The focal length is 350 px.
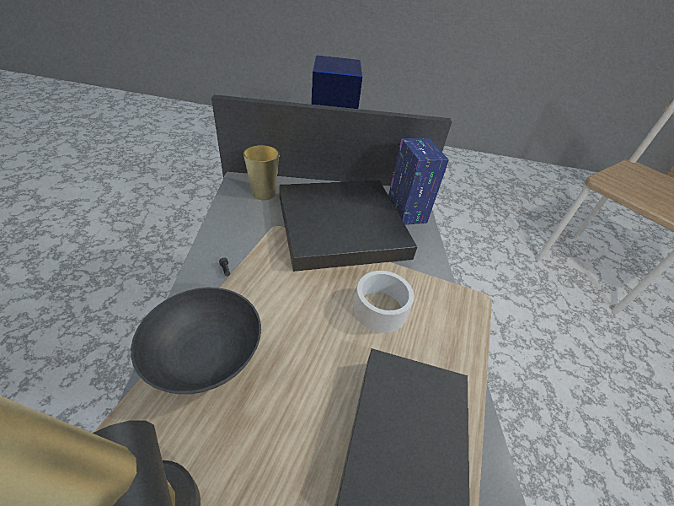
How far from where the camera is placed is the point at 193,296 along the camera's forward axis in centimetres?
52.2

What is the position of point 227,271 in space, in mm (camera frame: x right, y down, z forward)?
(-191, 33, 603)

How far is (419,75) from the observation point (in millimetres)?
2335

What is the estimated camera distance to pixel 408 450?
1.289ft

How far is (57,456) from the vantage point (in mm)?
201

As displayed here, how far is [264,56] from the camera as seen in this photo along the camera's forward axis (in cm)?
243.4

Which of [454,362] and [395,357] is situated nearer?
[395,357]

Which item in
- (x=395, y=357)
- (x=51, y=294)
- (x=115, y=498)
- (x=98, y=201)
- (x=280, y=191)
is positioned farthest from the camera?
(x=98, y=201)

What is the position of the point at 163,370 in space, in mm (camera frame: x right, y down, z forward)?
(-231, 156, 462)

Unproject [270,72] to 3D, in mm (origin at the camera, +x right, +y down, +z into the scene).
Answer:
(-475, -1298, 2498)

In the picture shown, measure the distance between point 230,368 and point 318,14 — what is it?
240.9 cm

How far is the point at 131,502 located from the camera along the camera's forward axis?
252 millimetres

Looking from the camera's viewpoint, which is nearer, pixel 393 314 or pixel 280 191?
pixel 393 314

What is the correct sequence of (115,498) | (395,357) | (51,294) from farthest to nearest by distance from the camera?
(51,294), (395,357), (115,498)

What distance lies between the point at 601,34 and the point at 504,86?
542 mm

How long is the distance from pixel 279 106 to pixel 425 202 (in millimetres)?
376

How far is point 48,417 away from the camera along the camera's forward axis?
21.0 cm

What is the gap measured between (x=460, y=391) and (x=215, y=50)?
2.782m

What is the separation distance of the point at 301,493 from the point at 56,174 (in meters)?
2.227

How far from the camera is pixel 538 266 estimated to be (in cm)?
171.8

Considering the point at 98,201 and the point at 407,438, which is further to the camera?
the point at 98,201

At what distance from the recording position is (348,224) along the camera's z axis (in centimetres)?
69.1

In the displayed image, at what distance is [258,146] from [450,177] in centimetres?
179.4
